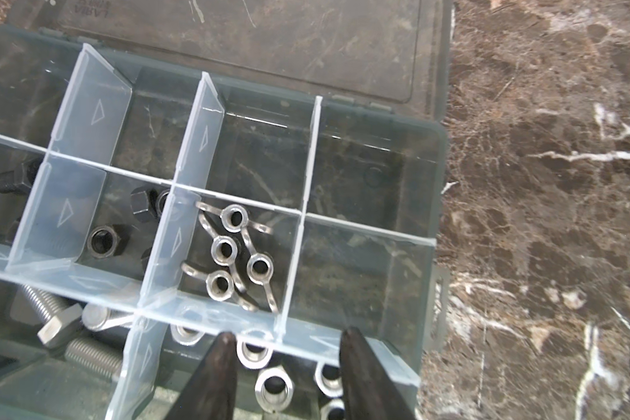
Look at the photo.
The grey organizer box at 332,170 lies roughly 0.14 m from the fingertips.
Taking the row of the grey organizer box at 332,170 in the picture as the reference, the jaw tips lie below it.
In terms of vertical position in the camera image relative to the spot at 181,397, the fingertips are further up.
